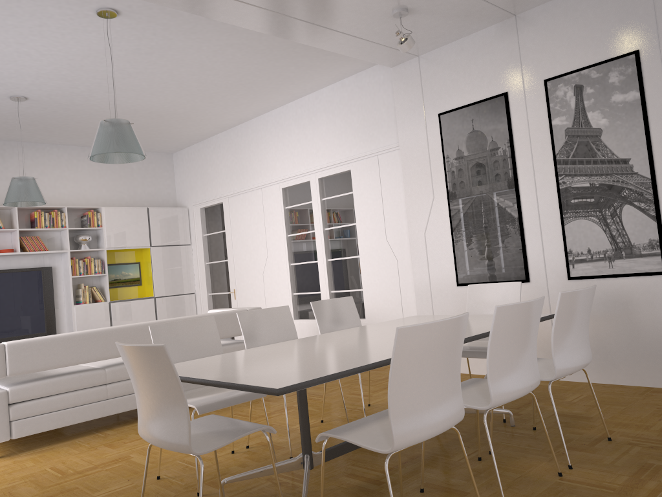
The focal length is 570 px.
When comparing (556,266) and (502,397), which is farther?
(556,266)

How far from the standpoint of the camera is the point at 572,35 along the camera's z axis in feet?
16.1

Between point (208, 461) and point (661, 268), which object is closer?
point (208, 461)

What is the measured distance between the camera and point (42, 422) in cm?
448

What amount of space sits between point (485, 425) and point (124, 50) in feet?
16.0

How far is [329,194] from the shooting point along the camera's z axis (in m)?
7.42

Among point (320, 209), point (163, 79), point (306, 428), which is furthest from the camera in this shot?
point (320, 209)

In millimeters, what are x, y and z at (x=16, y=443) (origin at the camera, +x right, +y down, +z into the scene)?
(-2578, 1696, 4698)

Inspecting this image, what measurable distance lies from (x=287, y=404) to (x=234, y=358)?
82.9 inches

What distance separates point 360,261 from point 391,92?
79.4 inches

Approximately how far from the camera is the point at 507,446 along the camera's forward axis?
3.47 metres

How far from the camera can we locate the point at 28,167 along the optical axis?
8542mm

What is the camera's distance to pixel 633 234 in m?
4.58

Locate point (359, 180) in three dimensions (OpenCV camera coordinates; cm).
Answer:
(35, -67, 696)

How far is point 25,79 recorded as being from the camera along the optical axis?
612 cm

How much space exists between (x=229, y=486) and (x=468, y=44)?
14.8 feet

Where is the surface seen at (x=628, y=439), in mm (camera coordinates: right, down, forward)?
(1754, 1197, 3378)

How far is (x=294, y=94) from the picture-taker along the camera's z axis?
753cm

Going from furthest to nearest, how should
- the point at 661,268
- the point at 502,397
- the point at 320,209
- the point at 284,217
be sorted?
the point at 284,217 > the point at 320,209 > the point at 661,268 > the point at 502,397

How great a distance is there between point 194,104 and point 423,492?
19.6ft

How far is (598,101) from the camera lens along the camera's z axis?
4.74m

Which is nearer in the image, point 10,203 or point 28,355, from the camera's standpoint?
point 28,355

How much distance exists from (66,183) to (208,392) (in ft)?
21.1
